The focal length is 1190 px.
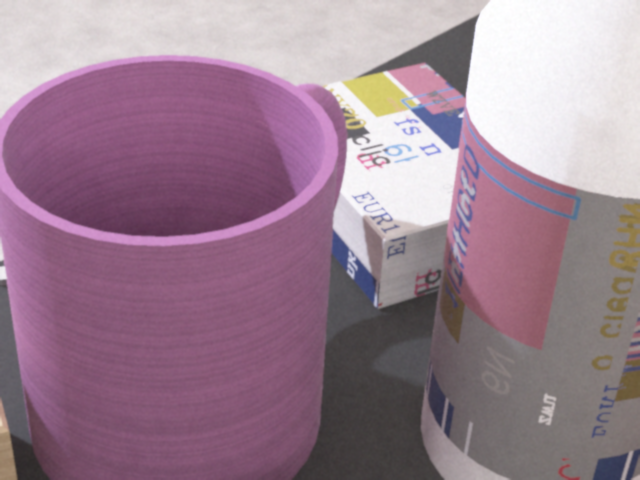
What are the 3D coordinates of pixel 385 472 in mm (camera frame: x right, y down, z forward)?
(18, 63, 321)

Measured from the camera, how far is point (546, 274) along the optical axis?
26.1 cm

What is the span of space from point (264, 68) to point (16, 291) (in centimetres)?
149.6

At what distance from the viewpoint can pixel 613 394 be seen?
0.278 metres

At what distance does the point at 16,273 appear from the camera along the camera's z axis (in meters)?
0.273

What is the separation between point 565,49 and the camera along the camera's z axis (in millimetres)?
237

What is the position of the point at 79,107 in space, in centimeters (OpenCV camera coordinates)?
(-6.2, -3.4, 30.6)

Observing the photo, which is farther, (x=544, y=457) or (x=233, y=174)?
(x=233, y=174)

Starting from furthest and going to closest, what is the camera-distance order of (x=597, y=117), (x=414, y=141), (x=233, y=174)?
(x=414, y=141)
(x=233, y=174)
(x=597, y=117)

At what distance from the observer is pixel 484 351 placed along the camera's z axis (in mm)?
285

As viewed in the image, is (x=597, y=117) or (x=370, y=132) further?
(x=370, y=132)

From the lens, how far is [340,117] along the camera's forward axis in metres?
0.339

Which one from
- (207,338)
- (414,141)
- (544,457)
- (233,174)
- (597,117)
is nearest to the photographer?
(597,117)

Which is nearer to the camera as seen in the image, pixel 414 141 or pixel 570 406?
pixel 570 406

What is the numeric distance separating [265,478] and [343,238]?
0.101 m

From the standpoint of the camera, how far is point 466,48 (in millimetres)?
513

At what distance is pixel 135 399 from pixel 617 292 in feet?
0.368

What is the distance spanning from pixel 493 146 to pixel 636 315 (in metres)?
0.050

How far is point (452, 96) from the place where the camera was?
16.70 inches

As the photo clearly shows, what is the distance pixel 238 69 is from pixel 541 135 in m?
0.095

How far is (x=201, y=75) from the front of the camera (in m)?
0.312

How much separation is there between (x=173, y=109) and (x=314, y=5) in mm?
1639

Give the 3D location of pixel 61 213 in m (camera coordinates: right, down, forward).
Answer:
(-0.069, -0.007, 0.319)
